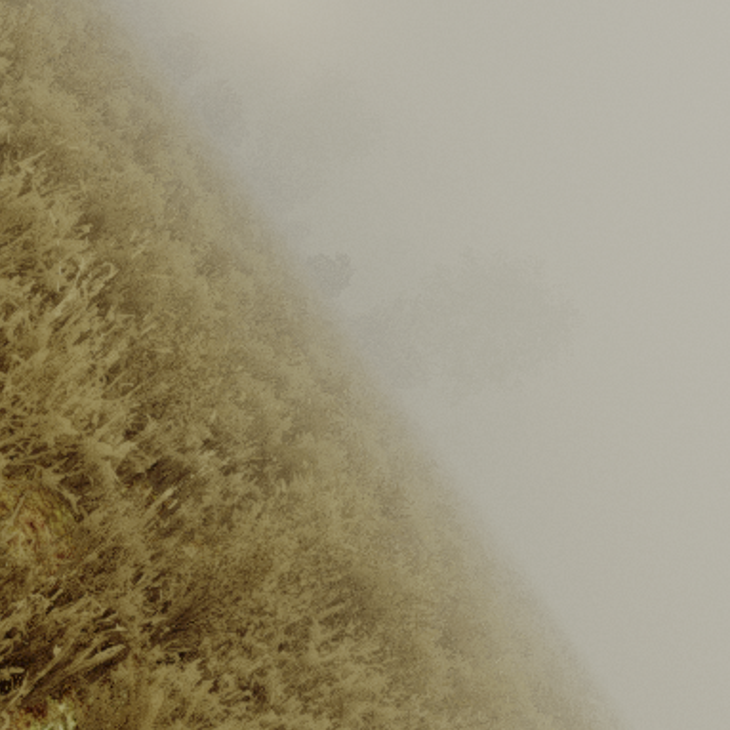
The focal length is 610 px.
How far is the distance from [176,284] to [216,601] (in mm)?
2633

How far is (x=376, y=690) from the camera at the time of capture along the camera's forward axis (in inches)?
118

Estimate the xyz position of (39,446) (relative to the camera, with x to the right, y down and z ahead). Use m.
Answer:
(-1.30, 0.32, 2.38)

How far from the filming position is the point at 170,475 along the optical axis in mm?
3488

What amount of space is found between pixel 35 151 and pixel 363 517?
3.53 m

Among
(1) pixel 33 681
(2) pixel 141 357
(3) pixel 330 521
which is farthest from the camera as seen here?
(3) pixel 330 521

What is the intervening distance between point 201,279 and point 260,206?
2711cm

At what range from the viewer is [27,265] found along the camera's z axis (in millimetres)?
3021

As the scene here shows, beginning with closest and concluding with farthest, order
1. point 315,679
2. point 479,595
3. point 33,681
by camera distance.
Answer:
point 33,681
point 315,679
point 479,595

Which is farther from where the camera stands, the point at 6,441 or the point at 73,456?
the point at 73,456

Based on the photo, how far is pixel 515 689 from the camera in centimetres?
766

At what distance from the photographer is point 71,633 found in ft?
5.85

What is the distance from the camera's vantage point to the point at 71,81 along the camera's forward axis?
620cm

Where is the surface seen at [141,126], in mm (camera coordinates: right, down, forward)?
(-3379, -3615, 8689)

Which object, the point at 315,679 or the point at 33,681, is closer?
the point at 33,681

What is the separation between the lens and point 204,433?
3.79 m

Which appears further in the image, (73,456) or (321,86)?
(321,86)
